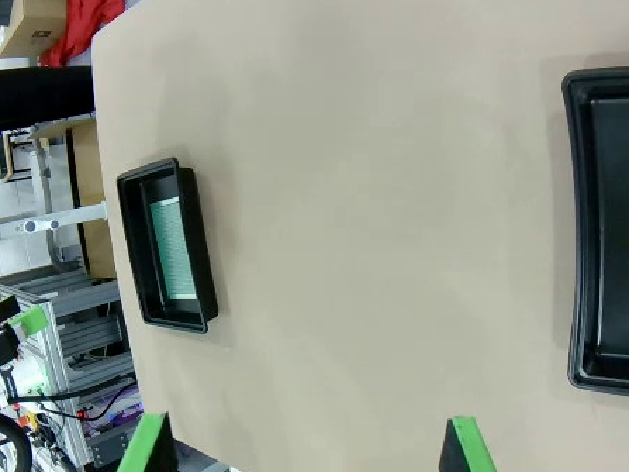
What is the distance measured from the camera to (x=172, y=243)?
57.5 cm

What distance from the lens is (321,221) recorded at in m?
0.429

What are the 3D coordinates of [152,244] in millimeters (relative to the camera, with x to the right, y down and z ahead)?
(-201, 8, 601)

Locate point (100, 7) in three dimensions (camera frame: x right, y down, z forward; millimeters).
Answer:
(-1012, -1123, 2101)

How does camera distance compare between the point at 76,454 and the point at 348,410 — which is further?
the point at 76,454

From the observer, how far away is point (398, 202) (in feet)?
1.239

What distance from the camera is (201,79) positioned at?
499 mm

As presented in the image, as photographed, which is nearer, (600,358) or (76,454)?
(600,358)

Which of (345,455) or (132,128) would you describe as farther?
(132,128)

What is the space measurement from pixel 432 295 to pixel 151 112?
0.396m

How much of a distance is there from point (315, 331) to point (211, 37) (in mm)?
312

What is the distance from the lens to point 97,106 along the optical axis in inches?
25.69

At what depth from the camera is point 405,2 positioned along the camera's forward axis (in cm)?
34.3

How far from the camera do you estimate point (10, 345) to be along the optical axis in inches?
15.46

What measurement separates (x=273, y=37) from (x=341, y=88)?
91 mm

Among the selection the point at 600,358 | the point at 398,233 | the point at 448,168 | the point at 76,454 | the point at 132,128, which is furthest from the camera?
the point at 76,454

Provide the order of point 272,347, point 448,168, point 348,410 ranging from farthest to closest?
point 272,347 > point 348,410 > point 448,168

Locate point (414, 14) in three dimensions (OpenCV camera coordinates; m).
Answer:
(0.073, -0.163, 0.341)

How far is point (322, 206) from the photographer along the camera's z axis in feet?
1.394

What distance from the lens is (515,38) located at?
0.977 feet

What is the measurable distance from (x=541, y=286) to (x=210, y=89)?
0.364m

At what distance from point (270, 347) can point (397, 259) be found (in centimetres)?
18.2

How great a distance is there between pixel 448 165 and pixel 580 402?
7.55 inches
